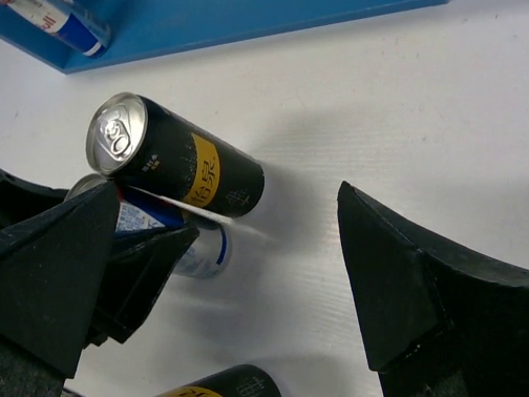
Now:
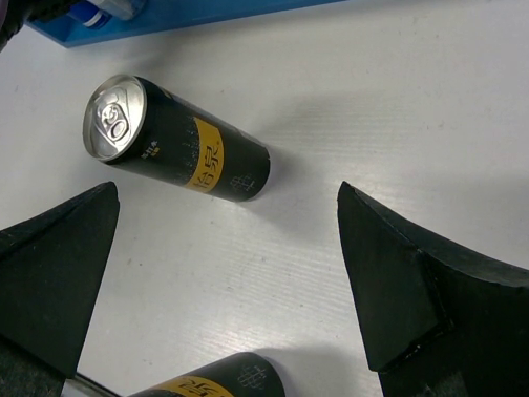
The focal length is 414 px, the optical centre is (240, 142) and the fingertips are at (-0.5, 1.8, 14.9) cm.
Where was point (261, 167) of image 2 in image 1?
[256, 183]
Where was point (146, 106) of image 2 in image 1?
[147, 122]
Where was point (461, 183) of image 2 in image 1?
[446, 192]
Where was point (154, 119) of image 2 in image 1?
[154, 134]
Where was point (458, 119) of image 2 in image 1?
[440, 132]
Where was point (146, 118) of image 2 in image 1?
[147, 133]
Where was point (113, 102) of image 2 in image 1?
[116, 119]
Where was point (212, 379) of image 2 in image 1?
[211, 389]
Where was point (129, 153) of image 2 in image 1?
[130, 167]
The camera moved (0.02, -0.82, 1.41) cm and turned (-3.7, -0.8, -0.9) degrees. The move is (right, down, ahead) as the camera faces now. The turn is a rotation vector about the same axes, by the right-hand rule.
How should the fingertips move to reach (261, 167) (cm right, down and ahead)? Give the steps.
In image 1: (256, 183)
Lens distortion: small, but the parallax is too slight for a reliable depth
Depth ≈ 32.9 cm
Right of the camera = (x − centre x) × depth ÷ focal length = (261 − 240) × 32.9 ÷ 414 = 1.7 cm
Down from the camera = (y − centre y) × depth ÷ focal length = (167 − 142) × 32.9 ÷ 414 = 2.0 cm
From the fingertips = (right, down, depth) − fingertips = (1.7, 2.0, 32.9) − (-0.5, 1.8, 14.9) = (2.2, 0.2, 18.0) cm
Between the fingers? no
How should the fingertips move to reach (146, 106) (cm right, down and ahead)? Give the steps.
In image 1: (147, 122)
Lens distortion: small
Corrected for the turn = (147, 122) rotated by (3.7, 0.8, 0.9) degrees = (153, 94)
Shift in y = 94 − 106 = -12 px
Pixels from centre = 94 − 142 = -48 px
Depth = (focal length × move down − pixels from centre × move ahead) ÷ shift = (414 × (-0.82) − (-48) × 1.41) ÷ (-12) = (-339.48 − (-67.68)) ÷ (-12) = -271.8 ÷ (-12) = 22.7 cm
Right of the camera = (x − centre x) × depth ÷ focal length = (146 − 240) × 22.7 ÷ 414 = -5.2 cm
Down from the camera = (y − centre y) × depth ÷ focal length = (106 − 142) × 22.7 ÷ 414 = -2.0 cm
From the fingertips = (right, down, depth) − fingertips = (-5.2, -2.0, 22.7) − (-0.5, 1.8, 14.9) = (-4.7, -3.8, 7.8) cm
Between the fingers? no
